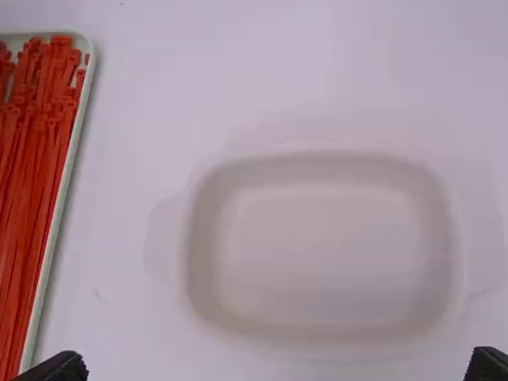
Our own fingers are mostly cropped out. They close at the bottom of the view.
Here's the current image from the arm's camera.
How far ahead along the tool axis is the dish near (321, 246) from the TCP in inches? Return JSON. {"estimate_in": 7.9}
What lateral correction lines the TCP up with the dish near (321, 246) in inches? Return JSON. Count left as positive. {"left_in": -1.3}
